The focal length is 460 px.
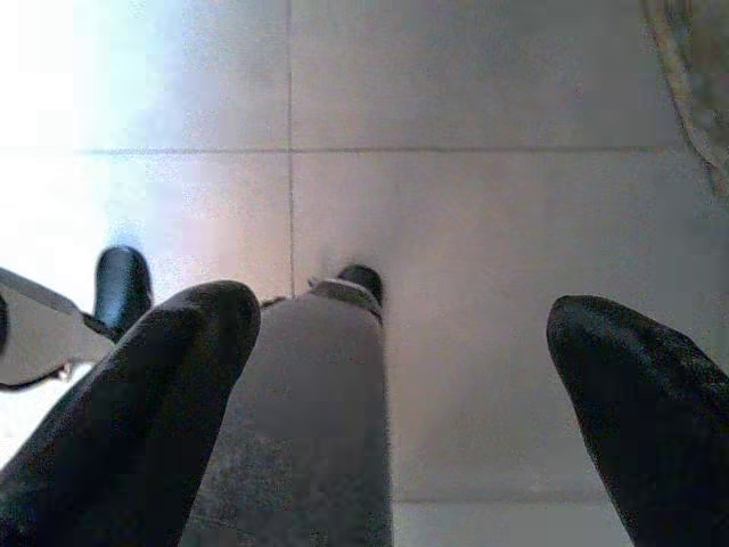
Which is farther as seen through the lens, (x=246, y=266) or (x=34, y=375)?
(x=246, y=266)

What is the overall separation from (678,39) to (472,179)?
308 mm

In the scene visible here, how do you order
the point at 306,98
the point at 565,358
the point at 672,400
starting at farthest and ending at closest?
the point at 306,98 > the point at 565,358 > the point at 672,400

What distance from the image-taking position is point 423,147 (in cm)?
59.1

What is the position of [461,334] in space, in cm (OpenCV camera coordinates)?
(13.0, 8.9, 62.0)

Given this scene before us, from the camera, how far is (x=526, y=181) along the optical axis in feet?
1.945

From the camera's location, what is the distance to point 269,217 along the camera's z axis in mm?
607

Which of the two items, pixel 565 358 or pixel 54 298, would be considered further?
pixel 54 298

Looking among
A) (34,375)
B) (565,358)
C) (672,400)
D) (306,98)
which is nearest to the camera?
(672,400)

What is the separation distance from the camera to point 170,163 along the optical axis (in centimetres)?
60.3

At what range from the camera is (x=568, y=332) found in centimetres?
9.3

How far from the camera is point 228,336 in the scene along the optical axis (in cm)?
8.8

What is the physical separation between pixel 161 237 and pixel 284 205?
0.559ft

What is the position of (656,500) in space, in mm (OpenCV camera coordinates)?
(44, 35, 69)

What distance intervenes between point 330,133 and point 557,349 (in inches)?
21.15

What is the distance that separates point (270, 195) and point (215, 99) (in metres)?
0.141

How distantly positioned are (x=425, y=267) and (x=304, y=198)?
0.182m

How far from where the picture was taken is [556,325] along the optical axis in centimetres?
9.9

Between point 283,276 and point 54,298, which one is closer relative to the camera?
point 54,298

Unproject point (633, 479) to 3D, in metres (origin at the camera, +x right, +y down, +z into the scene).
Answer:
(0.043, 0.034, 0.074)

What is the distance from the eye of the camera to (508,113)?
1.913 ft

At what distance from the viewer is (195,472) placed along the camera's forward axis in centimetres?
7.4

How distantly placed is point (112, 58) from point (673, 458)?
711 millimetres
